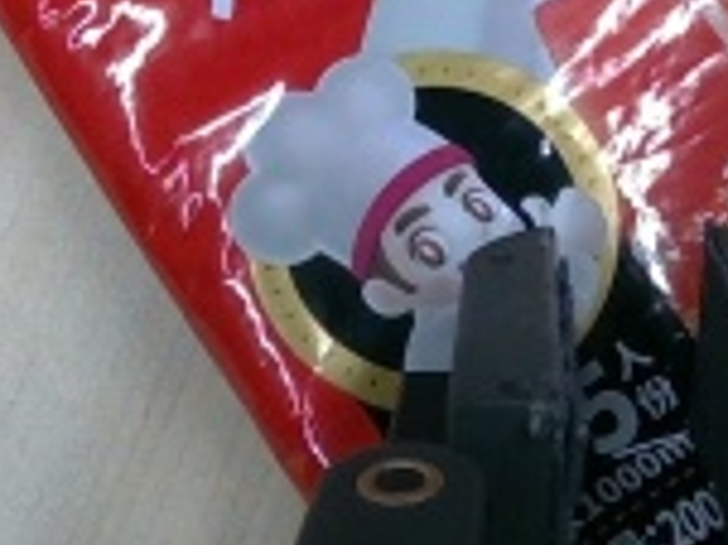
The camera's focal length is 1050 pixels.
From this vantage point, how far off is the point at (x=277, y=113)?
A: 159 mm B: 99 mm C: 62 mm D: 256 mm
B
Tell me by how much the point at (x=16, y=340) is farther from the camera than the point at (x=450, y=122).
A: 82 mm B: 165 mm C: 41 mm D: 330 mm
C
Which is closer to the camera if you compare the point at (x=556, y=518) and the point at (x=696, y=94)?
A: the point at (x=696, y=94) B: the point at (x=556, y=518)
B
